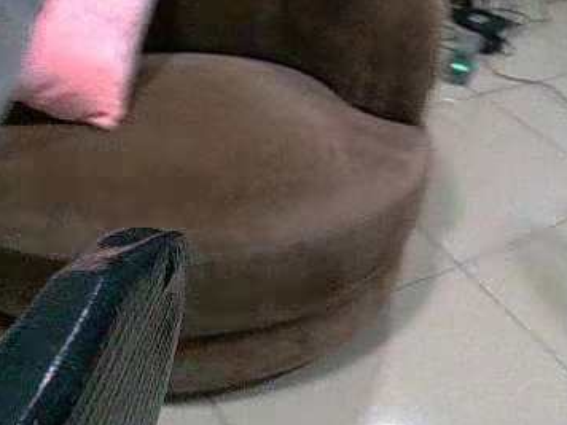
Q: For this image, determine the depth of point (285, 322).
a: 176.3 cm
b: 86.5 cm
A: b
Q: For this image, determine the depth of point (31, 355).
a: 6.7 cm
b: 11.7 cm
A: a
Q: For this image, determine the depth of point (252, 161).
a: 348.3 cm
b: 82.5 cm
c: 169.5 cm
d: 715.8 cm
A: b
